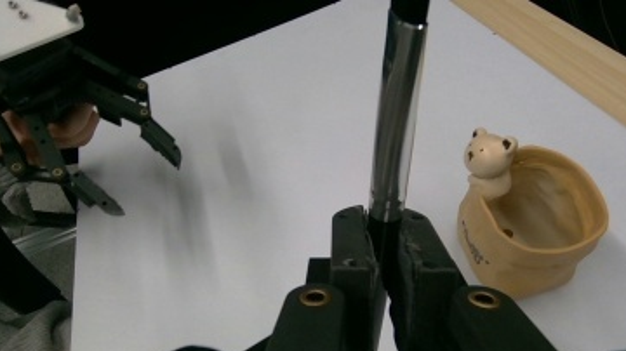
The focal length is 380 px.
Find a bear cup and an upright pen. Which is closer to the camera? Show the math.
Bear cup: at (534, 230), depth ≈ 27.0 cm
Upright pen: at (397, 112), depth ≈ 8.0 cm
Comparison: 8.0 < 27.0
Closer to the camera: upright pen
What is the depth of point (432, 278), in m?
0.076
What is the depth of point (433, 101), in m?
0.387
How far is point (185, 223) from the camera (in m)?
0.360
